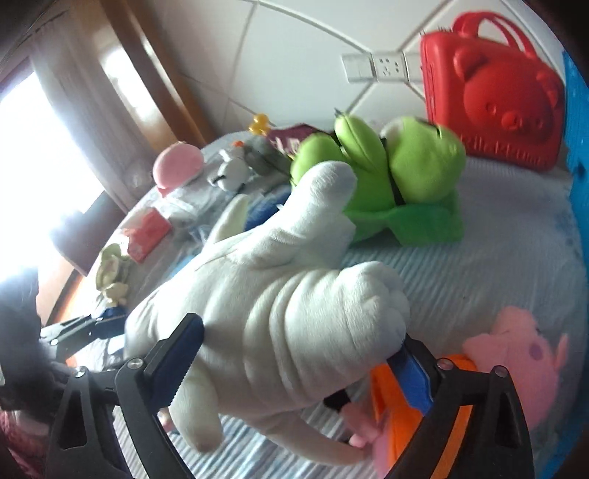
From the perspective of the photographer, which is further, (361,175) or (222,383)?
(361,175)

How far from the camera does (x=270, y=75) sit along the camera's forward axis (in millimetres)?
568

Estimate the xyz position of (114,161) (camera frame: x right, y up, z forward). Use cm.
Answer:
(-127.2, 65.4, 118.2)

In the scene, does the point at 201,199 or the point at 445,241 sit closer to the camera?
the point at 445,241

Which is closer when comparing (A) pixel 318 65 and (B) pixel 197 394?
(B) pixel 197 394

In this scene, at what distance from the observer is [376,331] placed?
8.0 centimetres

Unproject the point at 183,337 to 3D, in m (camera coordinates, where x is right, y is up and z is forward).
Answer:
(-0.049, -0.039, 0.090)

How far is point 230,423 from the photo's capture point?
0.191m

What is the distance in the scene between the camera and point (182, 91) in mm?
661

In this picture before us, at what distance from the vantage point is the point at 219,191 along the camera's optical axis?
48.2 centimetres

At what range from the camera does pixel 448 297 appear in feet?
0.648

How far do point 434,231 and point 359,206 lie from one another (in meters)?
0.098

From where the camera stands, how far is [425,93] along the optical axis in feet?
0.980

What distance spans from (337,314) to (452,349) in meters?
0.174

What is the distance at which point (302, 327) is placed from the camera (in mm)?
96

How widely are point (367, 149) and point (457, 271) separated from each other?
0.170 meters

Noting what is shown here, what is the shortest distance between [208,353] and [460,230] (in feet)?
0.956

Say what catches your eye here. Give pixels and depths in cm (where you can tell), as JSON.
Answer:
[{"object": "pink plush", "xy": [515, 349]}, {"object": "red bear-face case", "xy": [493, 99]}, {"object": "green frog plush", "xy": [387, 177], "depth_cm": 19.8}]
